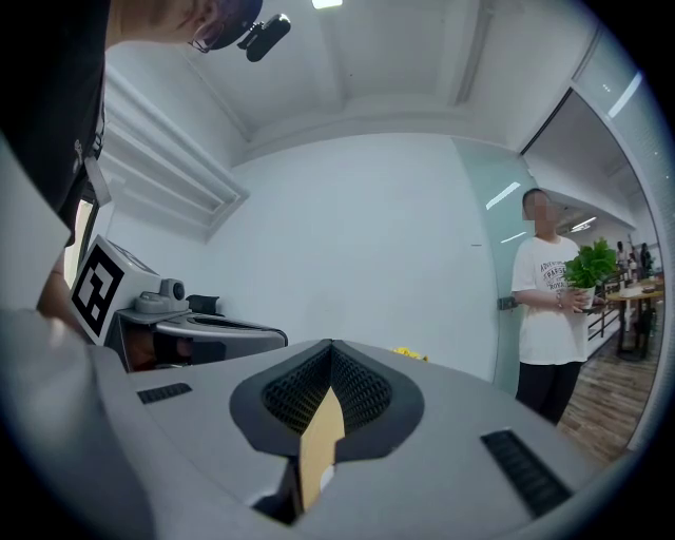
depth from camera for the spot at pixel [203, 271]
Report lengths in cm. Leave out the unit. 130.1
How far from the spot at pixel [243, 257] is the spot at pixel [471, 188]? Report lengths in cm. Leave out the unit. 192.2
distance camera the spot at pixel [299, 139]
Report lengths in cm. Leave out the unit. 151.4
How far is it from the spot at pixel [189, 301] over to the spot at pixel [209, 162]? Report lengths in cm. Leave out the unit. 111.6
Of the spot at pixel [209, 162] and the spot at pixel [189, 301], is the latter farther from the camera? (yes/no) yes
What depth would a depth sensor at the camera report for the spot at pixel [397, 179]? Report lengths in cm. Leave out the unit. 106.4
